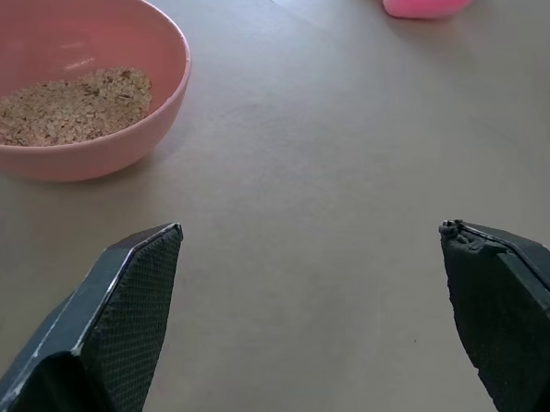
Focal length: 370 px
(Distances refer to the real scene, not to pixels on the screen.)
- direct distance the point at [296, 170]–the point at [378, 391]: 13.6 cm.
- estimated depth of the point at [322, 248]: 21.3 cm.
- the point at [43, 241] depth from viewpoint: 18.2 cm.
- the point at [306, 65] depth (from camera): 30.7 cm.
- farther of the point at [296, 170] and the point at [494, 291]: The point at [296, 170].
- line length the point at [361, 383] to the point at [43, 241]: 17.0 cm.
